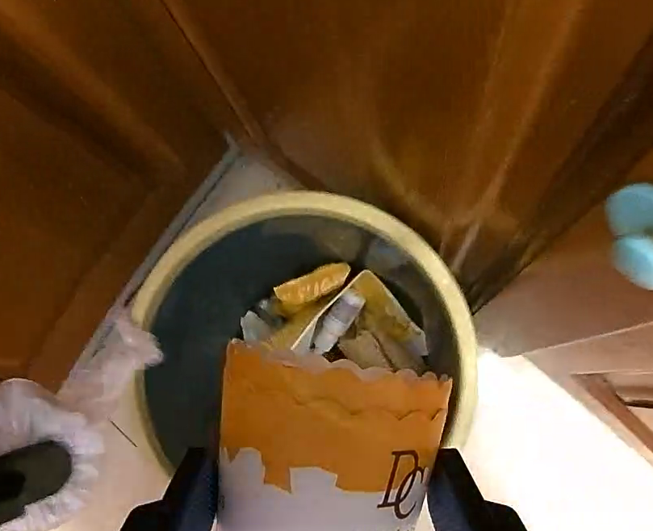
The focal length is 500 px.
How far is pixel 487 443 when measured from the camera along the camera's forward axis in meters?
0.53

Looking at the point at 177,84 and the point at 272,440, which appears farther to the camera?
the point at 177,84

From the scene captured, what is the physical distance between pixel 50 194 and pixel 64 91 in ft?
0.37

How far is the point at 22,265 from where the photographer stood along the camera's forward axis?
0.46 m

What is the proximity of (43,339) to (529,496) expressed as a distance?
2.005 ft

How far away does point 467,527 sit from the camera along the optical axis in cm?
9.1

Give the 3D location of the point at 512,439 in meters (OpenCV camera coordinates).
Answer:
(0.212, 0.190, 0.525)

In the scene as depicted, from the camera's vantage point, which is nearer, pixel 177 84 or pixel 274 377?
pixel 274 377

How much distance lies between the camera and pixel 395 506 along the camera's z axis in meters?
0.10

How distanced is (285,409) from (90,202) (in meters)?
0.48

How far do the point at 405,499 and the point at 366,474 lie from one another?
0.01 meters

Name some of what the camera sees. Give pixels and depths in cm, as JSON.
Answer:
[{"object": "stiff paper cake cup", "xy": [324, 466], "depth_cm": 10.0}]

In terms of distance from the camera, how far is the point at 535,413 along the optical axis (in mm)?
527

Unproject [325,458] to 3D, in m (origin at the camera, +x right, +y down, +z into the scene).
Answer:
(0.000, 0.040, 0.100)

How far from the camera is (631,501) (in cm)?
48.3

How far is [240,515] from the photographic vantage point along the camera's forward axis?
0.11 metres

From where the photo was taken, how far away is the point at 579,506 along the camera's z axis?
49.3cm
